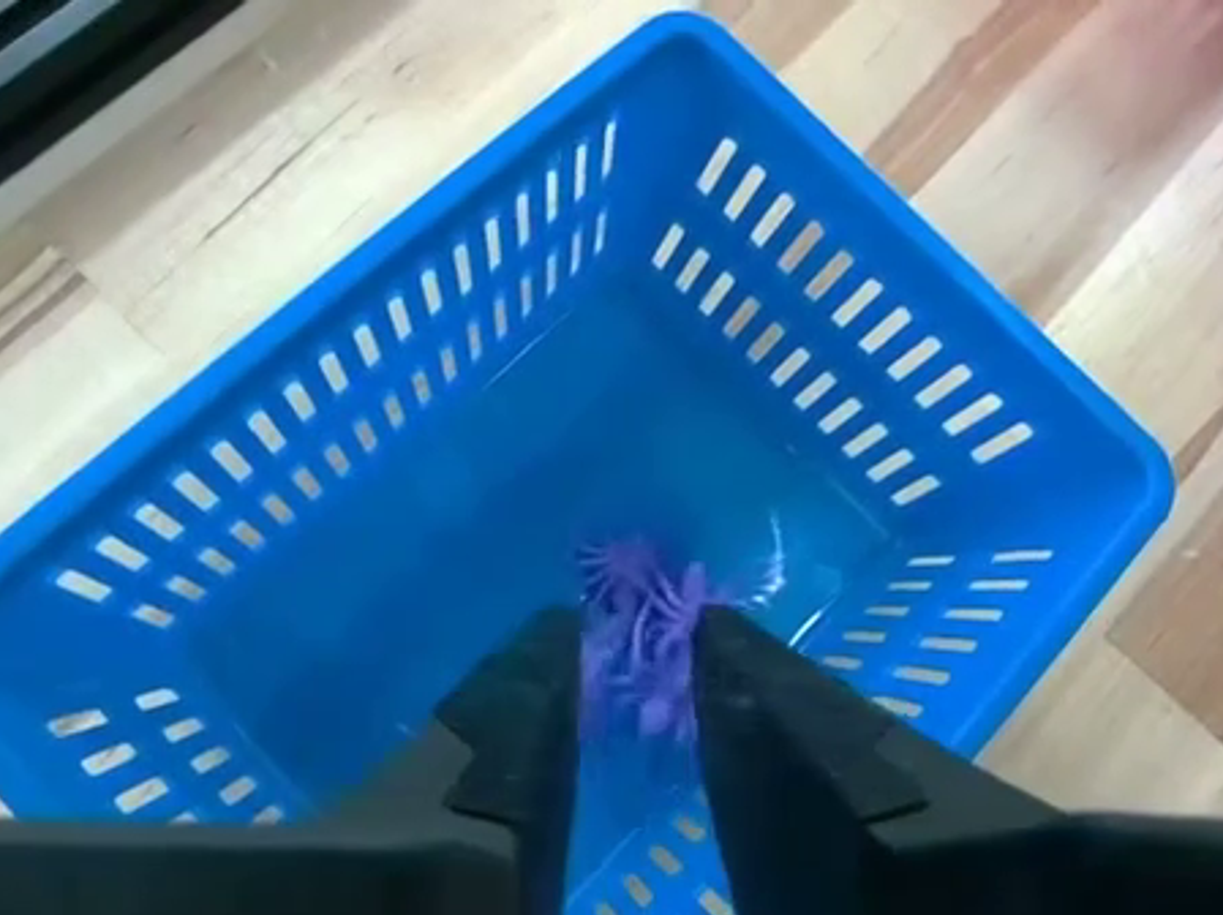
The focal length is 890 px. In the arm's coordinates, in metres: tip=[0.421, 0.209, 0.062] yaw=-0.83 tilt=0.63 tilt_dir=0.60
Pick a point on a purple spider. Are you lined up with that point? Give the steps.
Purple spider: pixel (638, 622)
Where the gripper would land if lowered vertically: (582, 685)
Error right in the image ≈ 0.011 m
Error up in the image ≈ 0.012 m
Image right, in the arm's axes = (cos(yaw), sin(yaw)) = (cos(-0.83), sin(-0.83)) = (0.675, -0.738)
Image up, in the arm's axes = (-sin(yaw), cos(yaw)) = (0.738, 0.675)
Move = error right × image right + error up × image up = 0.011 × (0.675, -0.738) + 0.012 × (0.738, 0.675) = (0.016, 0.000) m
Target = tip + move = (0.421, 0.209) + (0.016, 0.000) = (0.437, 0.209) m
Length of the move = √(0.016² + 0.000²) = 0.016 m
Lined up (within 0.02 m)? 0.016 < 0.02, so yes
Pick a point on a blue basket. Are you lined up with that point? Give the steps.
Blue basket: pixel (232, 518)
Where the gripper would land if lowered vertically: (582, 685)
Error right in the image ≈ -0.063 m
Error up in the image ≈ 0.026 m
Image right, in the arm's axes = (cos(yaw), sin(yaw)) = (cos(-0.83), sin(-0.83)) = (0.675, -0.738)
Image up, in the arm's axes = (-sin(yaw), cos(yaw)) = (0.738, 0.675)
Move = error right × image right + error up × image up = -0.063 × (0.675, -0.738) + 0.026 × (0.738, 0.675) = (-0.023, 0.064) m
Target = tip + move = (0.421, 0.209) + (-0.023, 0.064) = (0.398, 0.273) m
Length of the move = √((-0.023)² + 0.064²) = 0.068 m
Lined up (within 0.02 m)? 0.068 ≥ 0.02, so no
